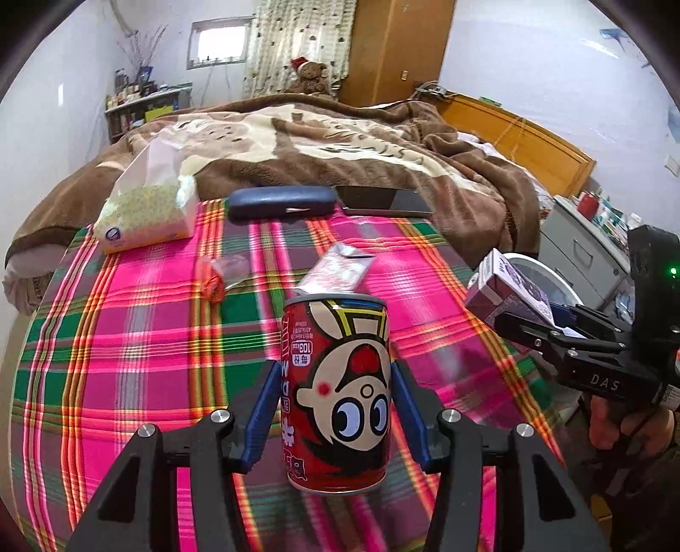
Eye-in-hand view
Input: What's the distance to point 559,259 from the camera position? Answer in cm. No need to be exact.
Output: Looks like 71 centimetres.
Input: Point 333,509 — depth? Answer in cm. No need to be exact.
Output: Depth: 13 centimetres.
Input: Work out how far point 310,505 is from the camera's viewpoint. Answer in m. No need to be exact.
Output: 0.13 metres or so.
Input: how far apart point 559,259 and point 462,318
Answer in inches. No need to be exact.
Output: Around 34 inches, point to point.
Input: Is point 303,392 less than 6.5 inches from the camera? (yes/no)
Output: Yes.
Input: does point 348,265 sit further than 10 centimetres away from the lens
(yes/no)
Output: Yes.
